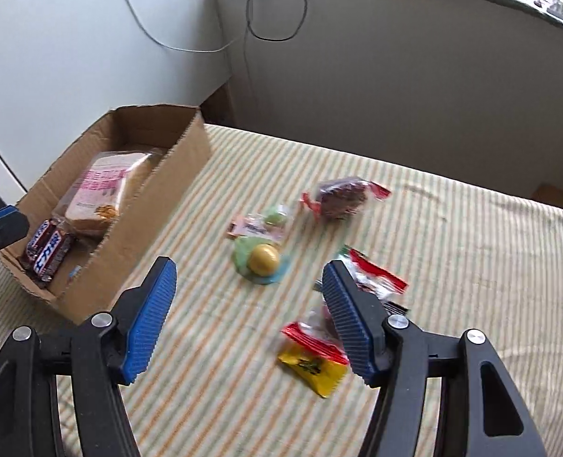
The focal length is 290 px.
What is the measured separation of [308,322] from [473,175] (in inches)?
26.99

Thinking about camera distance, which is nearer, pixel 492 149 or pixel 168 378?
pixel 168 378

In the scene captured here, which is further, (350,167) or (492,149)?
(492,149)

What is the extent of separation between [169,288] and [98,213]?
0.611ft

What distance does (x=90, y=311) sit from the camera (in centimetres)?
20.0

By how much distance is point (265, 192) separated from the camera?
0.976 feet

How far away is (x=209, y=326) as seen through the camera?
219 millimetres

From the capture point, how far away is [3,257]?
19.8cm

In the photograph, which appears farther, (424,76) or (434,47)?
(424,76)

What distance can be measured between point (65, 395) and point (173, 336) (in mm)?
126

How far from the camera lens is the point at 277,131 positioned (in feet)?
2.690

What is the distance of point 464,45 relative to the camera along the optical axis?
1.375ft

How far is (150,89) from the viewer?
49.9cm

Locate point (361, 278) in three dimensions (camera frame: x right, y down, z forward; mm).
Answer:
(59, 38, 206)

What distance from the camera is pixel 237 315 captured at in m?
0.224

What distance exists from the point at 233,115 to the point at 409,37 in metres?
0.576

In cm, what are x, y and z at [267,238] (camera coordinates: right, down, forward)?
(-1.3, 0.9, 26.4)

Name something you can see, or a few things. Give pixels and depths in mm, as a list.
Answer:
- yellow ball sweet (264, 258): 237 mm
